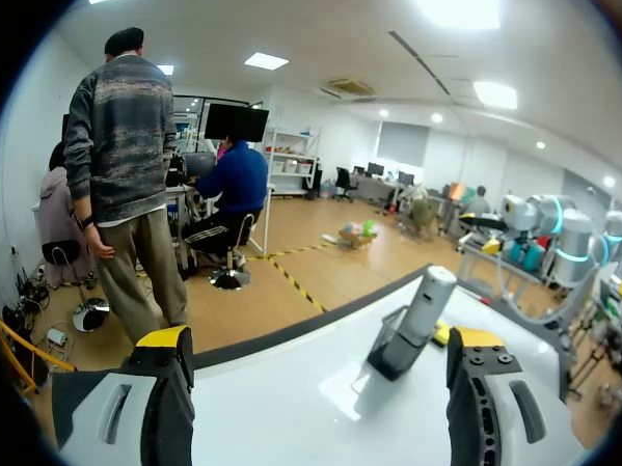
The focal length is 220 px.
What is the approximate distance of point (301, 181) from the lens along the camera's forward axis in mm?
5127

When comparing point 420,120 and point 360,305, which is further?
point 420,120

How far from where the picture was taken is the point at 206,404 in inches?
8.08

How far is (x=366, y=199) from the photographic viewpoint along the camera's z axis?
5.72 meters

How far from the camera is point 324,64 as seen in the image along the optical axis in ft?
8.98

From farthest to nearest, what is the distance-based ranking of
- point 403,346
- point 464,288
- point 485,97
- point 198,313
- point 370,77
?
point 370,77 → point 485,97 → point 198,313 → point 464,288 → point 403,346

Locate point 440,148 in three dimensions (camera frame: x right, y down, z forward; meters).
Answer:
(2.969, -1.972, 4.183)

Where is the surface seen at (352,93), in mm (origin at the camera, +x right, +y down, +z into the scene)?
(846, -2987, 3973)

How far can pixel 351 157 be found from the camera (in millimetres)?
5593

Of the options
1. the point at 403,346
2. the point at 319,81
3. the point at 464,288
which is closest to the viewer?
the point at 403,346

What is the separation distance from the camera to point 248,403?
22.6 centimetres

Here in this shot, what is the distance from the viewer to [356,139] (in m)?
5.47

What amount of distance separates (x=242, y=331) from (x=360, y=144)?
18.300ft

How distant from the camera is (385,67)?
2.40 metres

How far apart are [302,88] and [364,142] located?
7.674ft

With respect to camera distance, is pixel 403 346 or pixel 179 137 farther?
pixel 179 137

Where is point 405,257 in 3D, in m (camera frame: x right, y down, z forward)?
(1.267, 0.335, 2.758)

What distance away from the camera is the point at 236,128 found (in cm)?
185.6

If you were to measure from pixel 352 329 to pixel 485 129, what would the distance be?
190.28 inches

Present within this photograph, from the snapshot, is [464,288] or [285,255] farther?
[285,255]

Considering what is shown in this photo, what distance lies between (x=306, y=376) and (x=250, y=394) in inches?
3.68

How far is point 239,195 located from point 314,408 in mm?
1378

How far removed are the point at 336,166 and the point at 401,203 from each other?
6.409 ft
